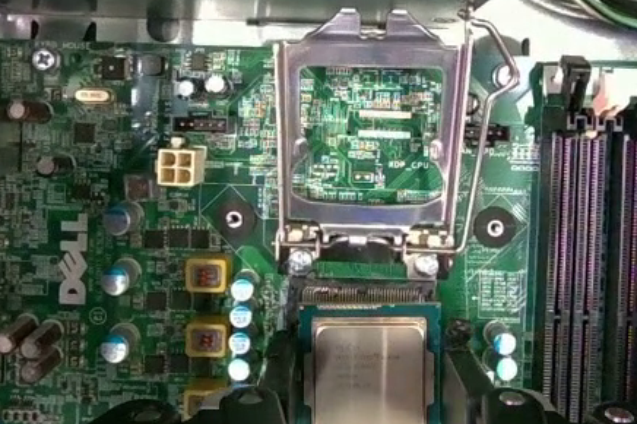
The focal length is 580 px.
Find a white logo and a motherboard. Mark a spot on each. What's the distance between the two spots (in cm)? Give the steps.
White logo: at (75, 268), depth ≈ 16.7 cm
Motherboard: at (129, 265), depth ≈ 16.5 cm
Difference across the image ≈ 1.6 cm
Depth difference = 16.7 - 16.5 = 0.2 cm
Distance = √(difference across the image² + depth difference²) = √(1.6² + 0.2²) = 1.6 cm
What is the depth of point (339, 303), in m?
0.155
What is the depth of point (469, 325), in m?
0.164
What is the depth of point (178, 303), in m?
0.166
